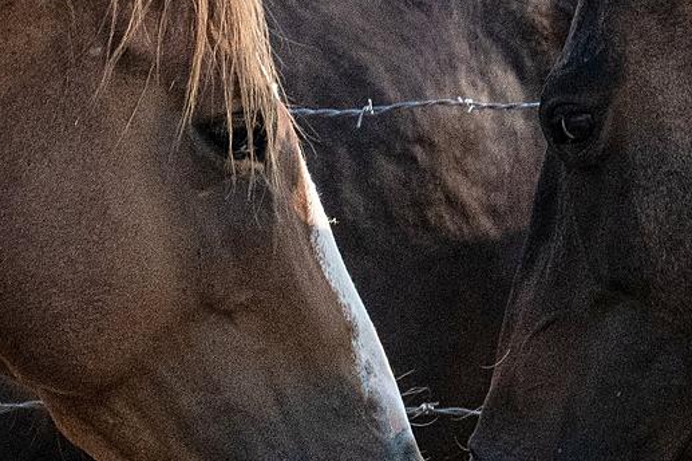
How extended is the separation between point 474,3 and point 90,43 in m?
3.16

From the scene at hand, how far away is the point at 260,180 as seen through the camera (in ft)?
13.8

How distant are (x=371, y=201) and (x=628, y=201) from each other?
212 cm

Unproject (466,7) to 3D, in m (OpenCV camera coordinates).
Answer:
(0.27, -0.51, 7.06)

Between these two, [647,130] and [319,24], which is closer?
[647,130]

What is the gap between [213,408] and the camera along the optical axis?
13.4ft

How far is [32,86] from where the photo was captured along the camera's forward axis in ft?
13.0

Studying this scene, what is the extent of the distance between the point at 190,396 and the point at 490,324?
8.94 feet

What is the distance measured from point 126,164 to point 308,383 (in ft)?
1.32

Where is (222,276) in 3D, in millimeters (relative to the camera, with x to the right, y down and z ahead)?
(-162, 61, 4089)

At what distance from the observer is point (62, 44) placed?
3986 millimetres

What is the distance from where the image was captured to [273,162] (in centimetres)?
423

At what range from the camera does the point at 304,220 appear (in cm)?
428

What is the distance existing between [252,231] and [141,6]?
0.36 meters

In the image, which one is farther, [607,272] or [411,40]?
[411,40]

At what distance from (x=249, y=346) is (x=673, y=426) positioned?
2.75 feet

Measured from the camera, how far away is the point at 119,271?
3983 millimetres

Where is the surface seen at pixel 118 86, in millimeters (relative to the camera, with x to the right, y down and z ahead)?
(-295, -186, 4024)

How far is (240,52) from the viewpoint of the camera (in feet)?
13.6

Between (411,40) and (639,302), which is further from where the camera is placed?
(411,40)

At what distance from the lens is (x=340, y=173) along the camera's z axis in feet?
21.6
